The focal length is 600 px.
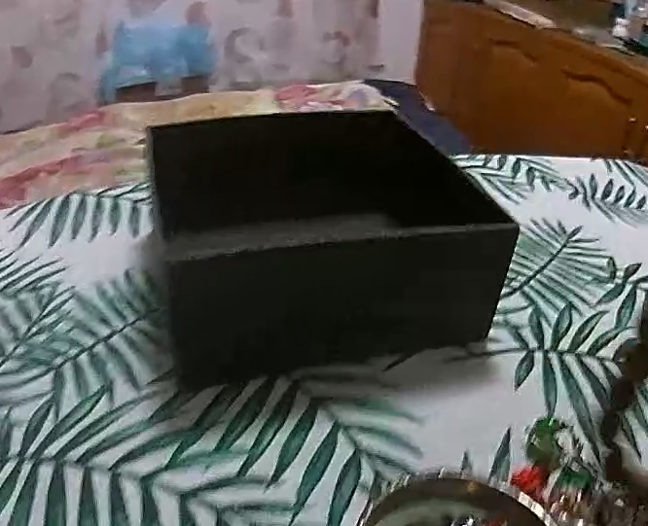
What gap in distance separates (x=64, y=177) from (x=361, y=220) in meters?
0.923

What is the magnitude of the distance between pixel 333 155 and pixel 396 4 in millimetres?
2101

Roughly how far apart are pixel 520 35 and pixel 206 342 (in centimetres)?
182.3

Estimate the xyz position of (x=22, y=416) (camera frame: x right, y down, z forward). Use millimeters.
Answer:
(-112, 50, 196)

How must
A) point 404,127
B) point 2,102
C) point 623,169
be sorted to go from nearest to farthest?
point 404,127 < point 623,169 < point 2,102

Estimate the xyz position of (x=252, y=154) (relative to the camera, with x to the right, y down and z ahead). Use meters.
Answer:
(-0.035, -0.056, 0.297)

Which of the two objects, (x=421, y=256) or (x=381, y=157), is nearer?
(x=421, y=256)

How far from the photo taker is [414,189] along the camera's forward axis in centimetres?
29.1

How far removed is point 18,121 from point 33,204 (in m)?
1.840

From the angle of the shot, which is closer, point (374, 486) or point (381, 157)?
point (374, 486)

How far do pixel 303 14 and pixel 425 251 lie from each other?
80.68 inches

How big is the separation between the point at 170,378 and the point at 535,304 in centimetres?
16.8

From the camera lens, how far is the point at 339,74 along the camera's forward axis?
7.174ft

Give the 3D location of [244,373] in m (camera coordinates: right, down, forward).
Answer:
(-0.029, 0.040, 0.215)

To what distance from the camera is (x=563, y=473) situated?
7.32 inches

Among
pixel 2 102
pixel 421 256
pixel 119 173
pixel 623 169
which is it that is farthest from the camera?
pixel 2 102

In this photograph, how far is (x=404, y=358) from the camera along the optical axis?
0.232 meters

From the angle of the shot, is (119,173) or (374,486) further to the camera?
(119,173)

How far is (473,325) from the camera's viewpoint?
235mm

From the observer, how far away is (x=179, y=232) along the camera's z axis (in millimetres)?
299

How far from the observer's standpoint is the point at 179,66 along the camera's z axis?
6.273ft

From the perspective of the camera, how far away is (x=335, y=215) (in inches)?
12.62

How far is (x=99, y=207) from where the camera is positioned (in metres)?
0.329
